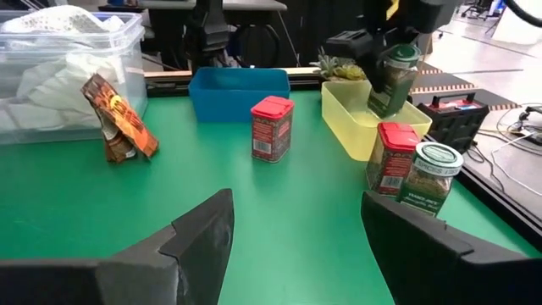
Prompt: If the gripper's shell got scuffed by the spice bottle near (437, 161), which side, left or right in the camera's view, would the scuff least likely be on?
Response: left

Prompt: Which piece, left or right, would the spice bottle near (437, 161) land in if the picture were sliced top to bottom at a point between the brown sachet near (127, 134) and the spice bottle near (437, 161)?
Response: right

Prompt: To slip past the brown sachet near (127, 134) without contact, should the gripper travel along the left or right part of the frame?
Response: right

